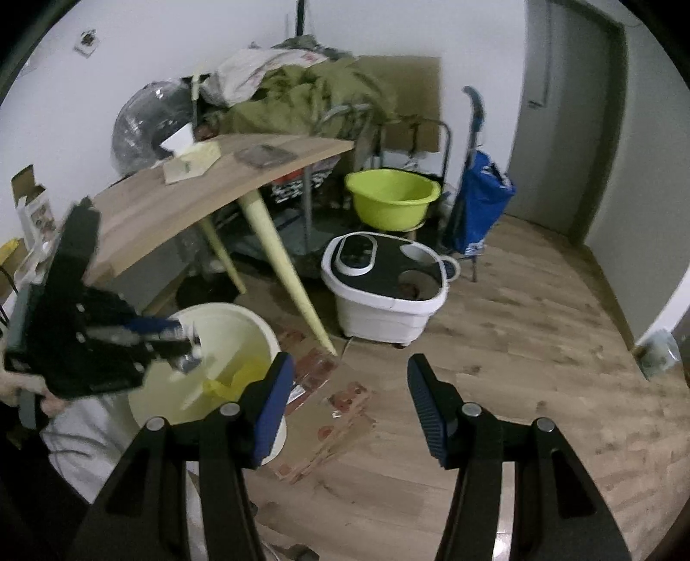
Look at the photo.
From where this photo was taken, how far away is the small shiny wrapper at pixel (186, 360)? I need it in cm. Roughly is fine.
21 cm
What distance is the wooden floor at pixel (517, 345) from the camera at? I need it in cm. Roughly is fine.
100 cm
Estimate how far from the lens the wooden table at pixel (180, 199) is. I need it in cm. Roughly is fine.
35 cm
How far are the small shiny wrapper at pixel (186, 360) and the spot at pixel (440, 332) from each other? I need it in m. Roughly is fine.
1.02 m
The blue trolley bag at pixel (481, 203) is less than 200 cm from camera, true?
yes
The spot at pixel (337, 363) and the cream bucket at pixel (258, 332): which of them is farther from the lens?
the spot at pixel (337, 363)
